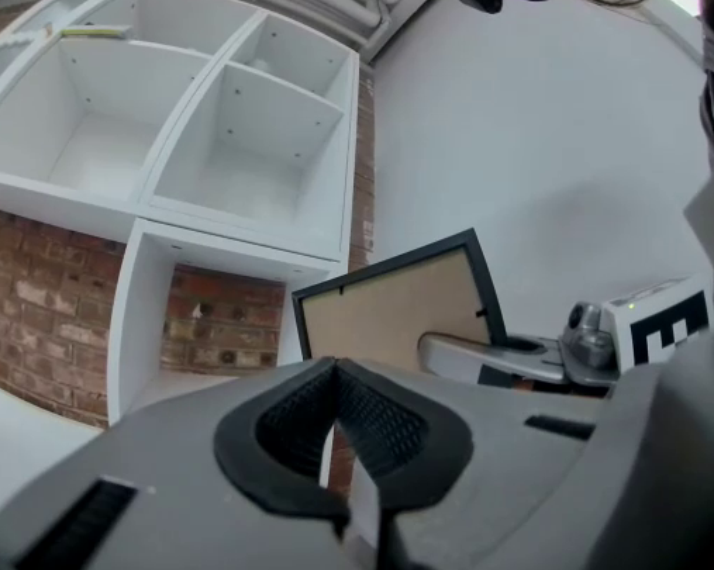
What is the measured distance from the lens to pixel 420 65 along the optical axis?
65.7 centimetres

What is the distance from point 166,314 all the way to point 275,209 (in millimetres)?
388

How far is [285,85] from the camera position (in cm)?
28.3

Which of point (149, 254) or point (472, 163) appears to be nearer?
point (149, 254)

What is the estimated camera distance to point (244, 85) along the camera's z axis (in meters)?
0.267

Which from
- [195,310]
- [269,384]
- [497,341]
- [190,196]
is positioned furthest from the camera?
[195,310]

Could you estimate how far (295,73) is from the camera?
0.457 meters

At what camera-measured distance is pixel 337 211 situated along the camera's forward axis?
33.7 centimetres

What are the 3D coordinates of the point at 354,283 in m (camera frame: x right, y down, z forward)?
(-0.003, -0.001, 0.200)

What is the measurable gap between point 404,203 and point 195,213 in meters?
0.637

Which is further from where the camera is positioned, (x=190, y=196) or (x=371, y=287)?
(x=190, y=196)

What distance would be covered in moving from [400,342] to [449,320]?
46 millimetres

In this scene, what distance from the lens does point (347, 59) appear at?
0.411 metres

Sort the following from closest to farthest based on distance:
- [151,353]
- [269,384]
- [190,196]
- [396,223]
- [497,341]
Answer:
[269,384]
[497,341]
[151,353]
[190,196]
[396,223]

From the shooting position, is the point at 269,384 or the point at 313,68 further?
the point at 313,68

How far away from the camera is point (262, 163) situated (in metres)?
0.489

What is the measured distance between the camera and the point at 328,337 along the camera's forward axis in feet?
0.727

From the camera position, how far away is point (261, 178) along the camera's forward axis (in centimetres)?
48.9

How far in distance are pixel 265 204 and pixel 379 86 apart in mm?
1068

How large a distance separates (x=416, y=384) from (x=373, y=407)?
19mm

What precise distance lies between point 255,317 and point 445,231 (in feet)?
1.861

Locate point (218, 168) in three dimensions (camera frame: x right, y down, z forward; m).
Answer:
(-0.349, -0.292, 0.422)

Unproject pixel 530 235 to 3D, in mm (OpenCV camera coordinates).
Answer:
(368, -92, 381)
